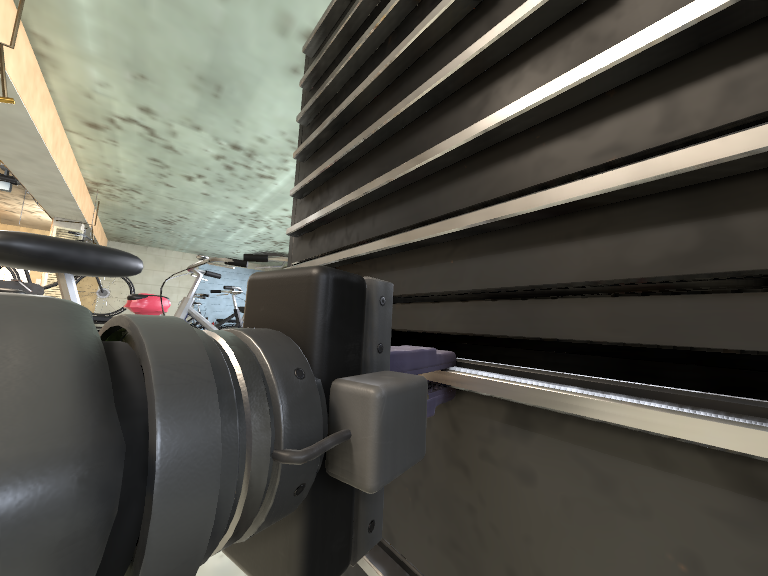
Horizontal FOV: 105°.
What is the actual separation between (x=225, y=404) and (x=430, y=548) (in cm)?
25.1

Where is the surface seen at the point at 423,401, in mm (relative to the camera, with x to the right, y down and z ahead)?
(15, 44, 115)

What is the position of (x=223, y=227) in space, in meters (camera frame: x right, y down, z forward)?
(-3.163, -1.192, 5.879)

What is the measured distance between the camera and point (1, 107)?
2070 mm

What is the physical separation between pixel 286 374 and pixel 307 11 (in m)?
2.315

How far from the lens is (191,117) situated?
2661 millimetres

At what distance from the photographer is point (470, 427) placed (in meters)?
0.218

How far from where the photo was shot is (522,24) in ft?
0.696

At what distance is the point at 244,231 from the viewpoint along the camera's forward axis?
6.085 meters

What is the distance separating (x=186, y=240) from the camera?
276.72 inches

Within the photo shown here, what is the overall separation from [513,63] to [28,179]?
197.73 inches

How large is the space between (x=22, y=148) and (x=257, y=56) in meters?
2.383

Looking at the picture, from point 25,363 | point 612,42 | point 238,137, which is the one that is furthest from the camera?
point 238,137

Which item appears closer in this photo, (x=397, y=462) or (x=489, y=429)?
(x=397, y=462)

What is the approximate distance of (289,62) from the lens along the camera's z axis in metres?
2.047

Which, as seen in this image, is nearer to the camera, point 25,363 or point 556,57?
point 25,363

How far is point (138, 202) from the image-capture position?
475.9cm

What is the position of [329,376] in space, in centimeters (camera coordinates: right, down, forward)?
(-1.9, 3.1, 10.4)

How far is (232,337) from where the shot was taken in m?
0.090

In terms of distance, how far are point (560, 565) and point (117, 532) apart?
21.5 cm

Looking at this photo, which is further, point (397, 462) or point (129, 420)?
point (397, 462)

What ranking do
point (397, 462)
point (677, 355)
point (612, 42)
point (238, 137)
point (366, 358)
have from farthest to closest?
point (238, 137), point (677, 355), point (612, 42), point (366, 358), point (397, 462)

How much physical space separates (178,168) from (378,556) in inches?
176.11
